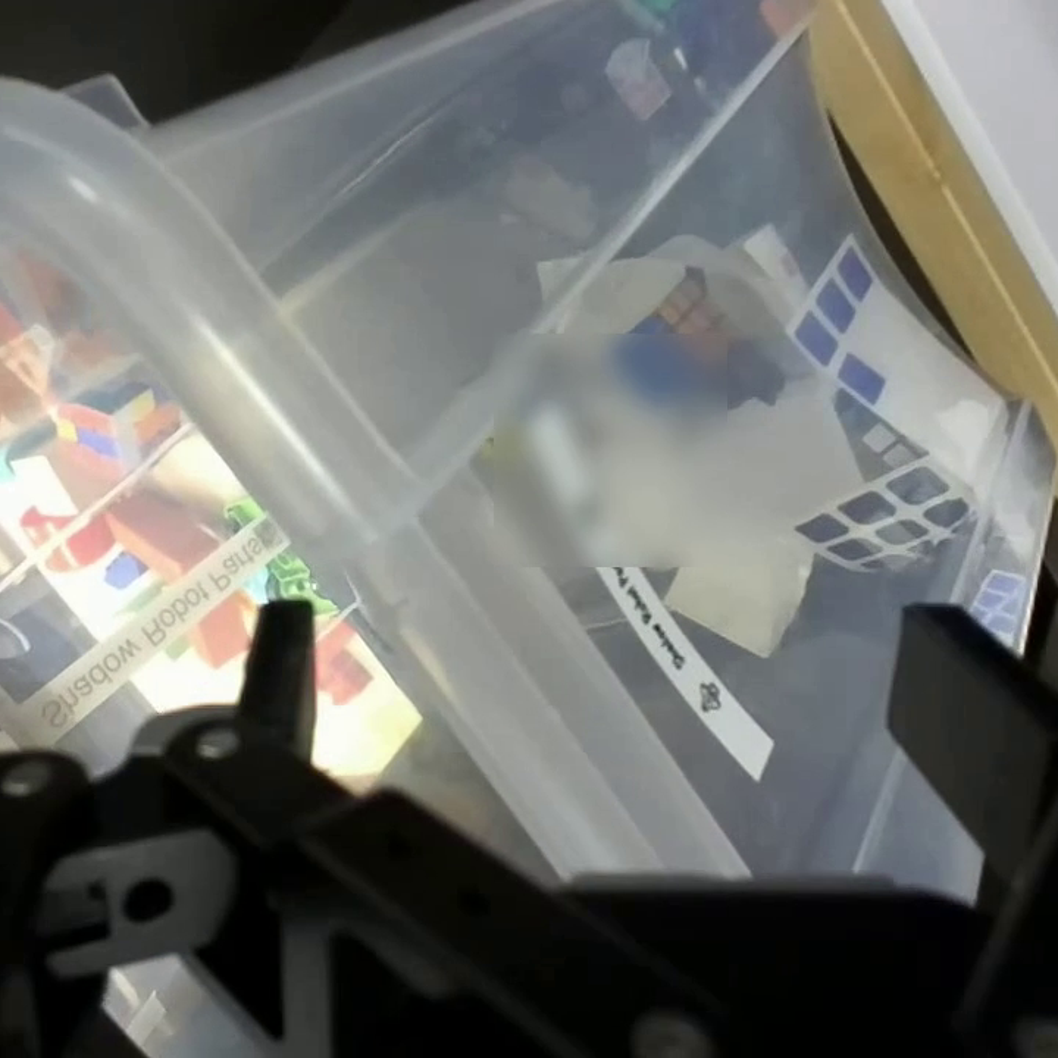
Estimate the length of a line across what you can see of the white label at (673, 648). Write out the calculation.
Real size ~ 5.6 cm
Opposite edges: (611, 569), (765, 767)
Size in the image = sqrt((765 - 611)**2 + (767 - 569)**2) = 251 px
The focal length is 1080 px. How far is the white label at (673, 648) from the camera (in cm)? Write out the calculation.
Depth = focal length * real size / size in the image = 1080 * 5.6 / 251 = 24.1 cm
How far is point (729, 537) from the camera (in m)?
0.26
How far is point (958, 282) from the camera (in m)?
0.40
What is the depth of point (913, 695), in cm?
15.6
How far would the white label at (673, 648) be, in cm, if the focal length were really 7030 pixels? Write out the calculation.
Depth = focal length * real size / size in the image = 7030 * 5.6 / 251 = 156.8 cm
